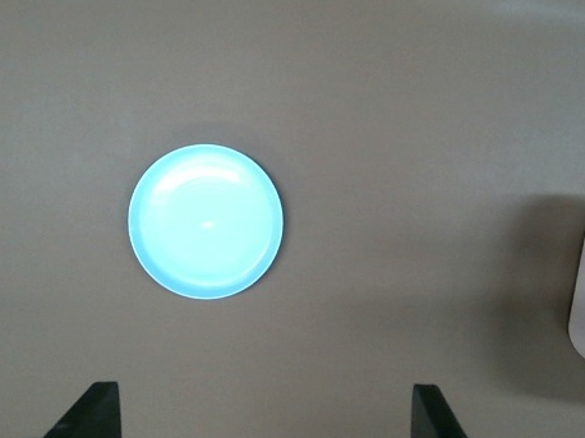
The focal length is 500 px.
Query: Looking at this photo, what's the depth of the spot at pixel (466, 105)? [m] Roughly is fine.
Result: 0.60 metres.
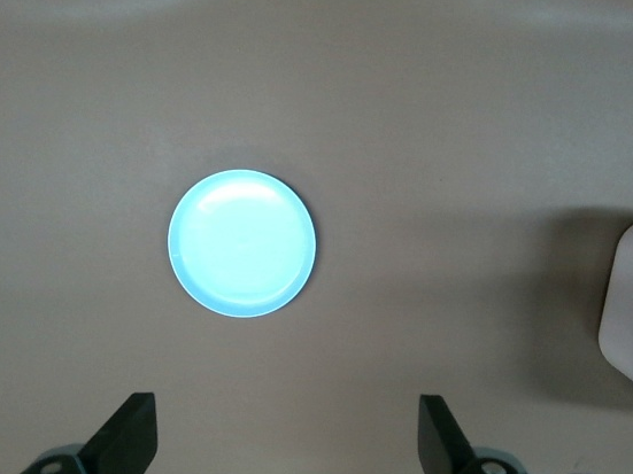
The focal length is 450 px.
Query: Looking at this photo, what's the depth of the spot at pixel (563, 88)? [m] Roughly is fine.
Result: 0.54 metres.
